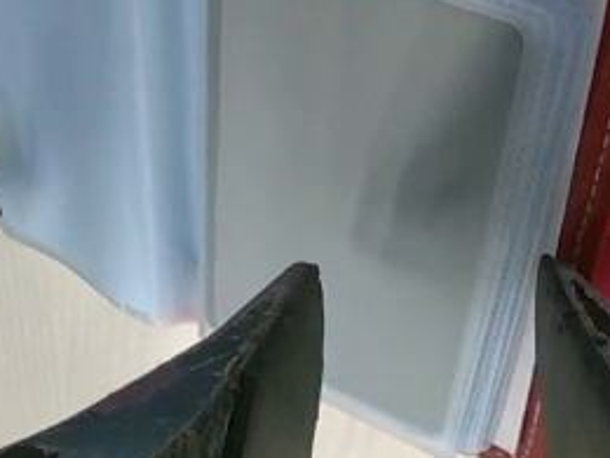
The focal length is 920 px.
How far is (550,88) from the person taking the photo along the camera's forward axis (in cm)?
12.8

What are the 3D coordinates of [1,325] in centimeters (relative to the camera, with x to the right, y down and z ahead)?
(-8.2, 2.6, 27.0)

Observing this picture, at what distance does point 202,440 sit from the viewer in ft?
0.276

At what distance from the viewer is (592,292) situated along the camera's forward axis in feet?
0.409

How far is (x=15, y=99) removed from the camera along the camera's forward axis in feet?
0.658

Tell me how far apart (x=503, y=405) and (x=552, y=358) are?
46 mm

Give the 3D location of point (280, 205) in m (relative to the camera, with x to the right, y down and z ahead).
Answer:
(-0.004, -0.004, 0.171)

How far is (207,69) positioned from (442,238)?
50mm

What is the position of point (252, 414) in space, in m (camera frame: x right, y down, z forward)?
(-0.005, 0.018, 0.094)

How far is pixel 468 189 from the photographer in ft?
0.478

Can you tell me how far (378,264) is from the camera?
16.5cm

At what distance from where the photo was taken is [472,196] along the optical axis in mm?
146

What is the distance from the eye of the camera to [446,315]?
0.163 m

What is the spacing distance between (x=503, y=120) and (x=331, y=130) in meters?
0.032

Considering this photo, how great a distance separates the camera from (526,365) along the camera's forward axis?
16.1cm

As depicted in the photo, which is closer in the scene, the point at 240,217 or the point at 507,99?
the point at 507,99

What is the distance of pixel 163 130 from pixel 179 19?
24mm

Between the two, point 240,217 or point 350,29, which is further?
point 240,217

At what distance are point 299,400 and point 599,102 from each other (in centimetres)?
5.9
